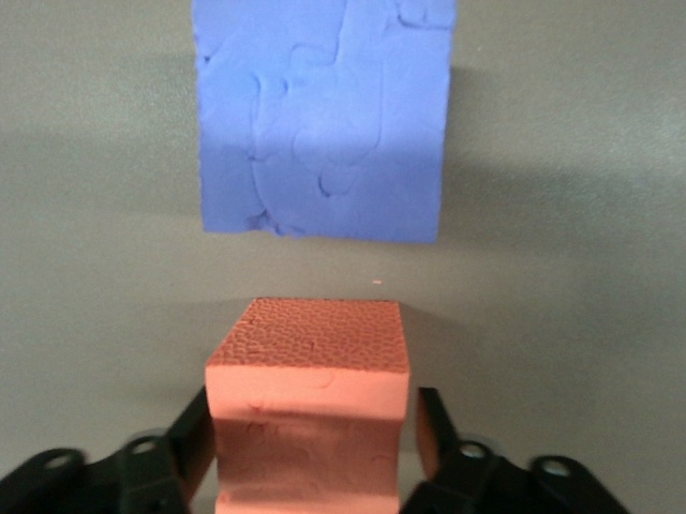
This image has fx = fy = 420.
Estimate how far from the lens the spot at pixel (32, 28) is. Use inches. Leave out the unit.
6.0
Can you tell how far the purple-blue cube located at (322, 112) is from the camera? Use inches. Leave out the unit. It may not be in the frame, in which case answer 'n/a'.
4.0
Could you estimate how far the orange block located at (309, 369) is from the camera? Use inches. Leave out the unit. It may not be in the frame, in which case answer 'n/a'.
4.7
